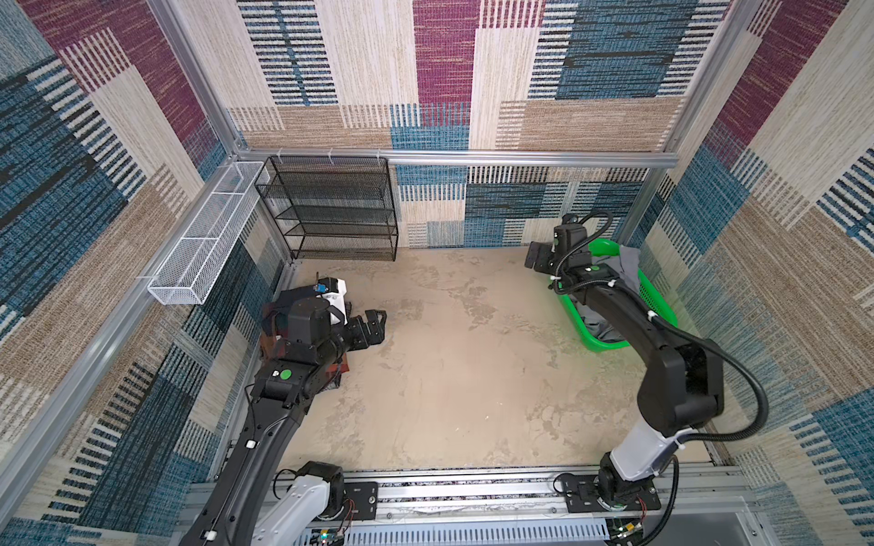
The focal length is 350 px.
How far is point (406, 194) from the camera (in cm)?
110.5
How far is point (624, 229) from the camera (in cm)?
119.8
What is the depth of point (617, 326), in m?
0.58
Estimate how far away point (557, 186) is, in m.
1.09
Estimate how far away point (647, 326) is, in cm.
52.8
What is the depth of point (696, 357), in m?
0.51
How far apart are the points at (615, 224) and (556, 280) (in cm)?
66.6
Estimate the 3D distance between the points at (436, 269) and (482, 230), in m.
0.22
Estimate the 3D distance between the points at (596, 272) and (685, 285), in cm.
47.7
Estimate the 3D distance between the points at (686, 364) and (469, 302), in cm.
64.3
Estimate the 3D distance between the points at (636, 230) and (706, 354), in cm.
81.8
